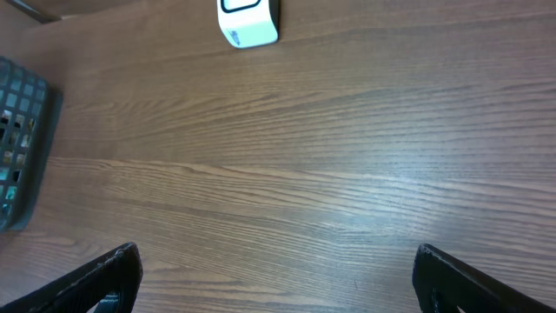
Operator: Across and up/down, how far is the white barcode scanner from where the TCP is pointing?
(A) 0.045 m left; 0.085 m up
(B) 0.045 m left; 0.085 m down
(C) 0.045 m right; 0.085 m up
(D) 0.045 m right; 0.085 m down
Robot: (A) 0.045 m left; 0.085 m up
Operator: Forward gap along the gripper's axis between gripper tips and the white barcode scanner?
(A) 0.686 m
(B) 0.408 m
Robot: (B) 0.408 m
